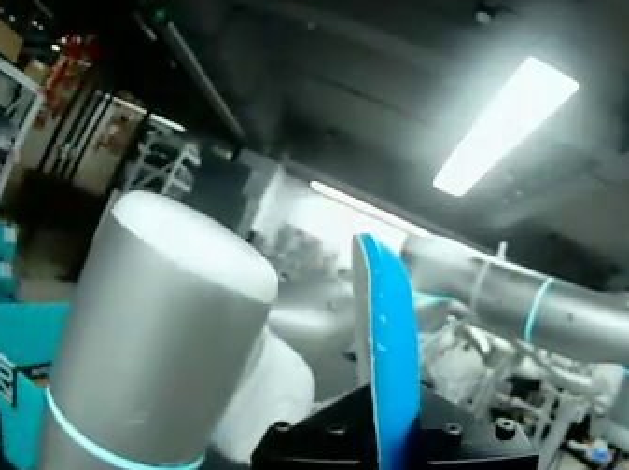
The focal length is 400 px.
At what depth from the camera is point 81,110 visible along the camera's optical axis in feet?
12.673

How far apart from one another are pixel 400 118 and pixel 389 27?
1.181m

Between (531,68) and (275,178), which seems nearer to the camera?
(531,68)

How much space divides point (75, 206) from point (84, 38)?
1900 millimetres

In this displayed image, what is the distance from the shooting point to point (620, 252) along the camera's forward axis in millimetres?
3472

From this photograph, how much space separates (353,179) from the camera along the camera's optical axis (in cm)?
498.4

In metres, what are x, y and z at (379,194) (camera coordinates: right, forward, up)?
(0.812, 4.896, 0.505)

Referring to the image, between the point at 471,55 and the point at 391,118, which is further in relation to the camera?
the point at 391,118

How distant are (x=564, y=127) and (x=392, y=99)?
156.6 centimetres

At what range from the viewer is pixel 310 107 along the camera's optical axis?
4386 mm

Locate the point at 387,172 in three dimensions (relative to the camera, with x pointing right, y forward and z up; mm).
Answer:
(906, 4895, 793)

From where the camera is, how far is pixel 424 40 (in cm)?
254.1

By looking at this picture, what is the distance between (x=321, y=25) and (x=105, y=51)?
2.731m

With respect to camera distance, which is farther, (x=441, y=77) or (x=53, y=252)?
(x=53, y=252)

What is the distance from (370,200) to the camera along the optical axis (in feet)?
16.112

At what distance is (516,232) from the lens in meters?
4.441

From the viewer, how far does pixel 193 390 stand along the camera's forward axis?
0.587 ft
